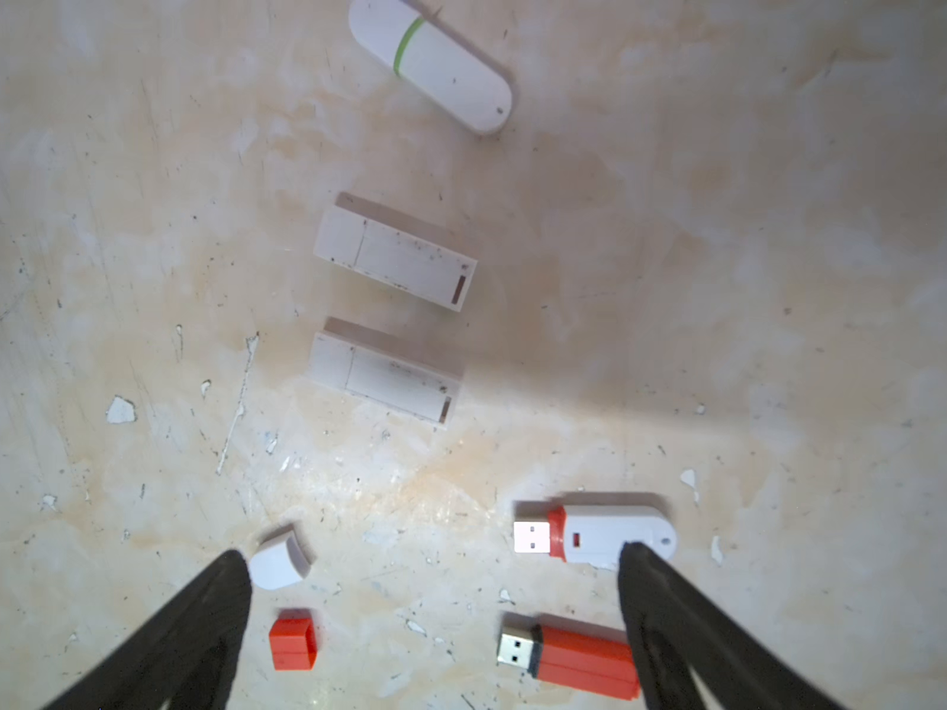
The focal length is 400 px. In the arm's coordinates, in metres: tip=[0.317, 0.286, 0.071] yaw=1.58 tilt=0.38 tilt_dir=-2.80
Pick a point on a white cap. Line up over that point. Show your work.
White cap: pixel (277, 565)
Where the gripper would land: (454, 466)
Gap right in the picture ≈ -0.069 m
Gap up in the picture ≈ -0.039 m
Picture right, in the arm's axes = (cos(yaw), sin(yaw)) = (cos(1.58), sin(1.58)) = (-0.009, 1.000)
Picture up, in the arm's axes = (-sin(yaw), cos(yaw)) = (-1.000, -0.009)
Move = gap right × picture right + gap up × picture up = -0.069 × (-0.009, 1.000) + (-0.039) × (-1.000, -0.009) = (0.040, -0.069) m
Target = tip + move = (0.317, 0.286) + (0.040, -0.069) = (0.357, 0.217) m
Distance to move = √(0.040² + (-0.069)²) = 0.080 m
Already lined up (within 0.02 m)? 0.080 ≥ 0.02, so no
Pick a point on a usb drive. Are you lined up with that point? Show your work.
Usb drive: pixel (585, 533)
Where the gripper would land: (454, 466)
Gap right in the picture ≈ 0.048 m
Gap up in the picture ≈ -0.018 m
Picture right, in the arm's axes = (cos(yaw), sin(yaw)) = (cos(1.58), sin(1.58)) = (-0.009, 1.000)
Picture up, in the arm's axes = (-sin(yaw), cos(yaw)) = (-1.000, -0.009)
Move = gap right × picture right + gap up × picture up = 0.048 × (-0.009, 1.000) + (-0.018) × (-1.000, -0.009) = (0.018, 0.048) m
Target = tip + move = (0.317, 0.286) + (0.018, 0.048) = (0.335, 0.334) m
Distance to move = √(0.018² + 0.048²) = 0.051 m
Lined up (within 0.02 m)? 0.051 ≥ 0.02, so no
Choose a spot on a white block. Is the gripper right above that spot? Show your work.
White block: pixel (372, 240)
Where the gripper would land: (454, 466)
Gap right in the picture ≈ -0.028 m
Gap up in the picture ≈ 0.077 m
Picture right, in the arm's axes = (cos(yaw), sin(yaw)) = (cos(1.58), sin(1.58)) = (-0.009, 1.000)
Picture up, in the arm's axes = (-sin(yaw), cos(yaw)) = (-1.000, -0.009)
Move = gap right × picture right + gap up × picture up = -0.028 × (-0.009, 1.000) + 0.077 × (-1.000, -0.009) = (-0.077, -0.029) m
Target = tip + move = (0.317, 0.286) + (-0.077, -0.029) = (0.240, 0.257) m
Distance to move = √((-0.077)² + (-0.029)²) = 0.082 m
Lined up (within 0.02 m)? 0.082 ≥ 0.02, so no
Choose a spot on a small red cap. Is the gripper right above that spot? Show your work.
Small red cap: pixel (293, 632)
Where the gripper would land: (454, 466)
Gap right in the picture ≈ -0.065 m
Gap up in the picture ≈ -0.068 m
Picture right, in the arm's axes = (cos(yaw), sin(yaw)) = (cos(1.58), sin(1.58)) = (-0.009, 1.000)
Picture up, in the arm's axes = (-sin(yaw), cos(yaw)) = (-1.000, -0.009)
Move = gap right × picture right + gap up × picture up = -0.065 × (-0.009, 1.000) + (-0.068) × (-1.000, -0.009) = (0.069, -0.064) m
Target = tip + move = (0.317, 0.286) + (0.069, -0.064) = (0.386, 0.222) m
Distance to move = √(0.069² + (-0.064)²) = 0.094 m
Lined up (within 0.02 m)? 0.094 ≥ 0.02, so no
